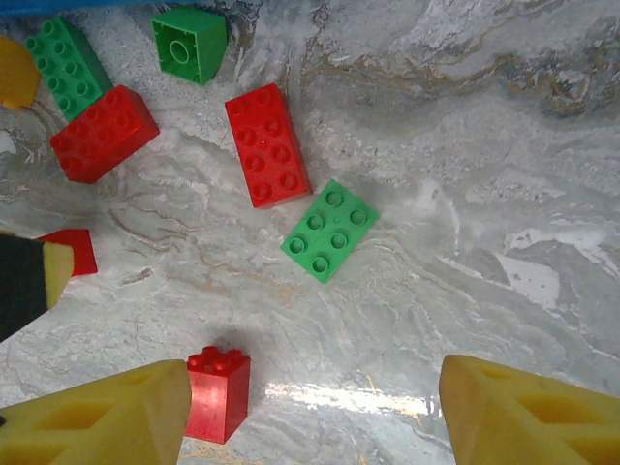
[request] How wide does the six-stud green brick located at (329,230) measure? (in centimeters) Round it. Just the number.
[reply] 3
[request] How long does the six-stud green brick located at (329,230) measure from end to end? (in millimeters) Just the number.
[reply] 48
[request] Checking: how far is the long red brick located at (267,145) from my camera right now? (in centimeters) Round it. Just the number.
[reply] 21
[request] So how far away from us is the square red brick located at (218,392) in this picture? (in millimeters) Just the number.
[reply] 204
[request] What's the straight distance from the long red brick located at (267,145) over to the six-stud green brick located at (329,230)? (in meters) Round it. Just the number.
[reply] 0.06
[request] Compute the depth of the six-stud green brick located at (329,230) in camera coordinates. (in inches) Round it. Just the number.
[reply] 8
